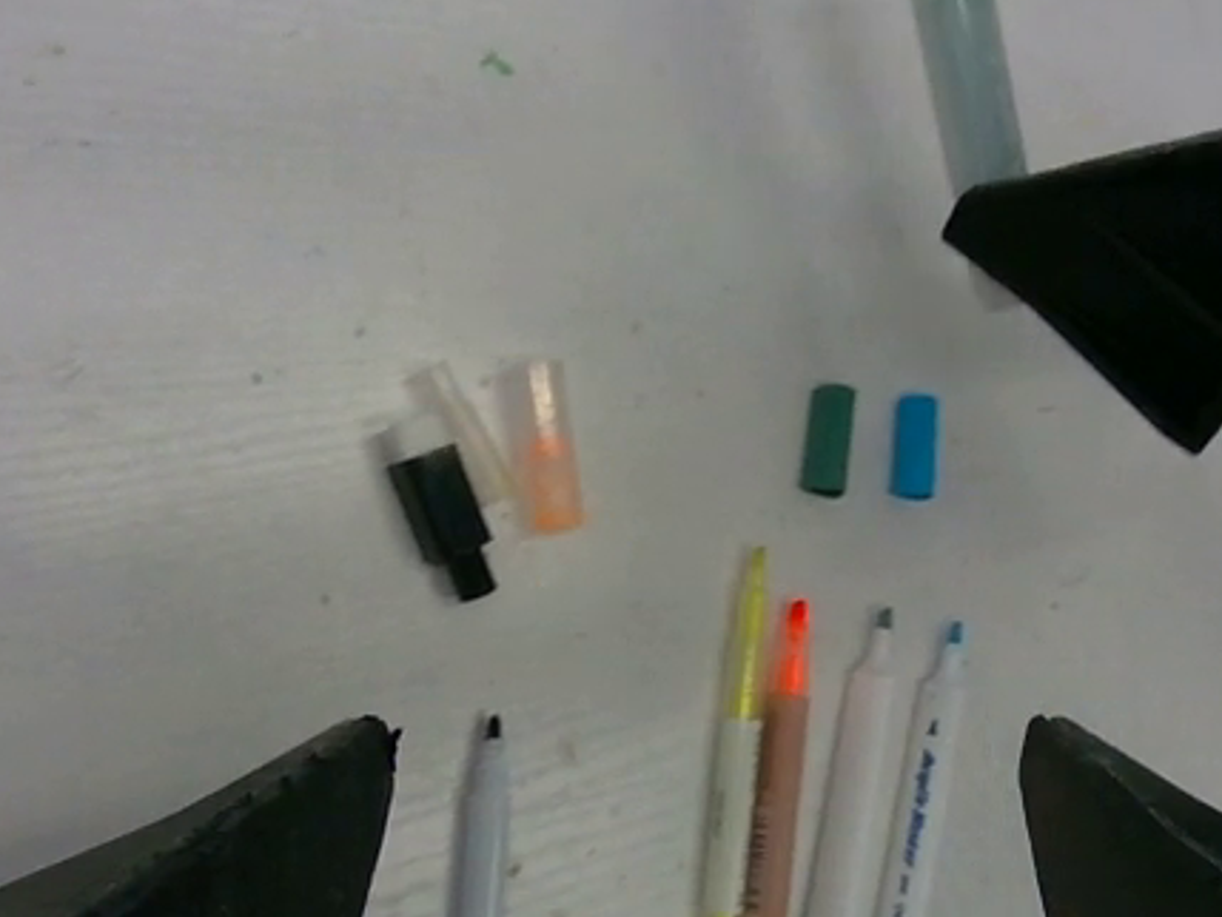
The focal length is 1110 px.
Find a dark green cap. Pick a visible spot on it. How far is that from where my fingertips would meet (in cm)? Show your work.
Where the fingertips would meet: at (719, 733), depth ≈ 14.8 cm
Dark green cap: at (830, 405), depth ≈ 30.8 cm
Forward = object depth − fingertip depth = 30.8 − 14.8 = 16.0 cm
Right of the fingertips ≈ 2.2 cm
Down from the fingertips ≈ -6.4 cm
Total distance = √(forward² + right² + down²) = √(16.0² + 2.2² + (-6.4)²) = 17.4 cm
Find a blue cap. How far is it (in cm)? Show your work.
Pixel: (918, 411)
Edges: (911, 499), (919, 394)
Apparent span = √((919 − 911)² + (499 − 394)²) = 105 px
Physical span ≈ 3.2 cm
Distance from the camera = focal length × physical span / apparent span = 1110 × 3.2 / 105 = 33.8 cm
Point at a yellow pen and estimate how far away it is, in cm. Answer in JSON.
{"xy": [742, 696], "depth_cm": 28.4}
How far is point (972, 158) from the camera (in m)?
0.261
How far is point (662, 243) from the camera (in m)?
0.286
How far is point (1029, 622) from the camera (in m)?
0.360
